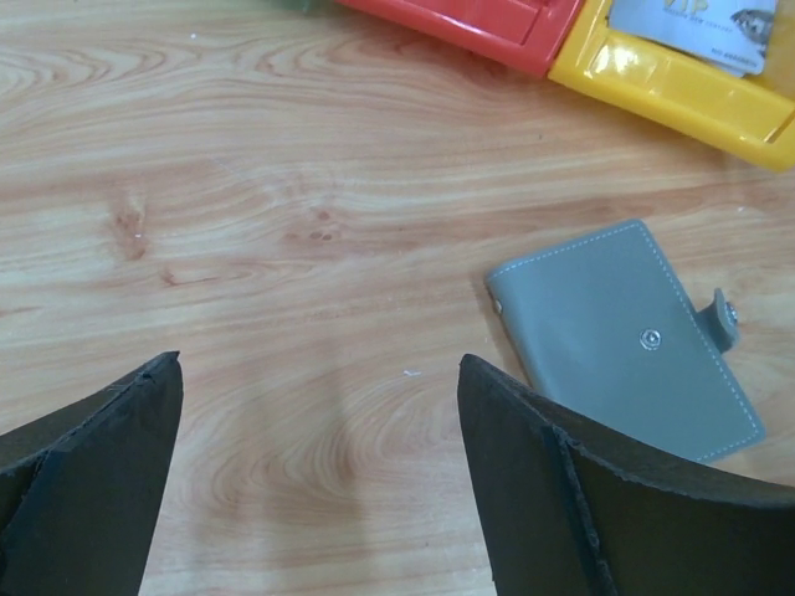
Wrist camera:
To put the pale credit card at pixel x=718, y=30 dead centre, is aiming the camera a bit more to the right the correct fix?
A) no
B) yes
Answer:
B)
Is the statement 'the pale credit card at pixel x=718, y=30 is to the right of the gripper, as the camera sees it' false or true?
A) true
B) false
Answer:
A)
